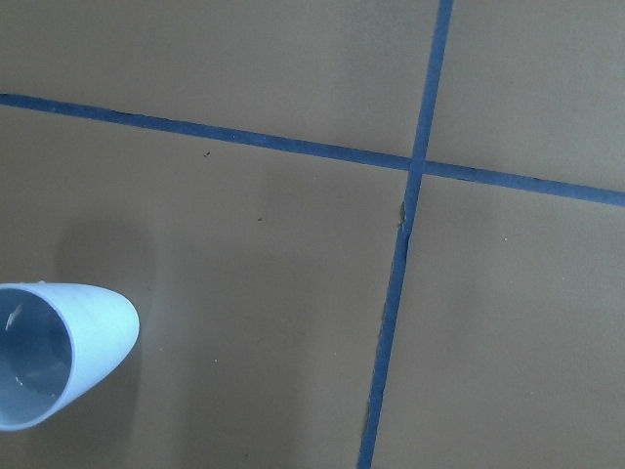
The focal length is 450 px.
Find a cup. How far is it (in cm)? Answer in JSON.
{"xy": [49, 341], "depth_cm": 32.3}
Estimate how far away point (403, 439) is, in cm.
33.3
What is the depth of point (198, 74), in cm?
35.1
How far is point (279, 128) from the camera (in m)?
0.346
